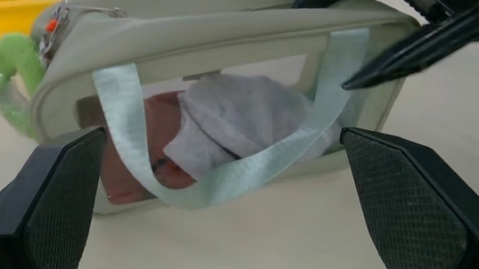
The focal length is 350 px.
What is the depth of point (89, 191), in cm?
8.7
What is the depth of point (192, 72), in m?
0.191
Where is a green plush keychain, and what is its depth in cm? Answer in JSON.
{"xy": [7, 73], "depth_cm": 23.5}
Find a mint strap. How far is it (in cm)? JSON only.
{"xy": [222, 183], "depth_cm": 23.3}
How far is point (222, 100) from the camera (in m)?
0.278
